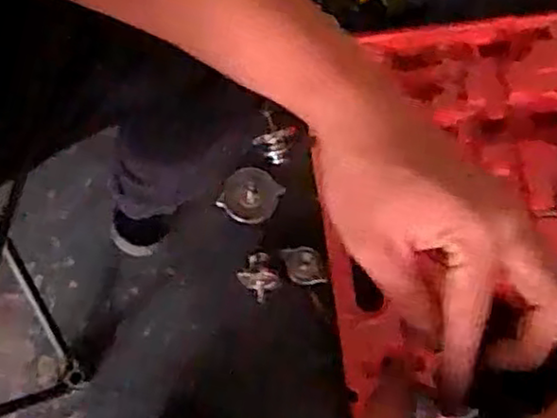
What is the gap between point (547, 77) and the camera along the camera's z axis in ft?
2.844

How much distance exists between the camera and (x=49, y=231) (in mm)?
845

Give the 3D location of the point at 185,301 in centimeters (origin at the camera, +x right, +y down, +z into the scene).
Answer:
(-11.4, 11.0, 83.2)

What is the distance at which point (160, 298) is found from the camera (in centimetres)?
83.1

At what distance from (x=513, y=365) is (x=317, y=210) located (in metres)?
0.538

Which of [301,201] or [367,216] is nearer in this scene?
[367,216]

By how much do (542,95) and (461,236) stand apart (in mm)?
664

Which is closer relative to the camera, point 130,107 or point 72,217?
point 130,107

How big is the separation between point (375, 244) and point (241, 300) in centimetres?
55.5

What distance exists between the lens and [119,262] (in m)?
0.842

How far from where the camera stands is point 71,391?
2.589 feet

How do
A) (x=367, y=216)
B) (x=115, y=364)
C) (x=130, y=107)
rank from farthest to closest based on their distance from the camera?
1. (x=115, y=364)
2. (x=130, y=107)
3. (x=367, y=216)

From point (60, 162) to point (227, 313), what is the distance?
281mm

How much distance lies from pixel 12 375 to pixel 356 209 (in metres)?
0.635

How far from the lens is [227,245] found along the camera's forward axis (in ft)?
2.740

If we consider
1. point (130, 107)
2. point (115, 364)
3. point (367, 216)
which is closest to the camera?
point (367, 216)

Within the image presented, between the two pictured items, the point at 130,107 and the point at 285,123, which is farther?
the point at 285,123

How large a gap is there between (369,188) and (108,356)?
23.20 inches

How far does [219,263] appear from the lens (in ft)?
2.747

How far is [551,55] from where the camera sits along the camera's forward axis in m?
0.869

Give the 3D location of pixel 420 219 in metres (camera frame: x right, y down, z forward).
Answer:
(0.058, 0.004, 0.284)

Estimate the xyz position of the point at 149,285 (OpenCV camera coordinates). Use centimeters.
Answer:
(-15.9, 9.1, 83.6)

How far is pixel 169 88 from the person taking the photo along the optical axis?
46.9cm
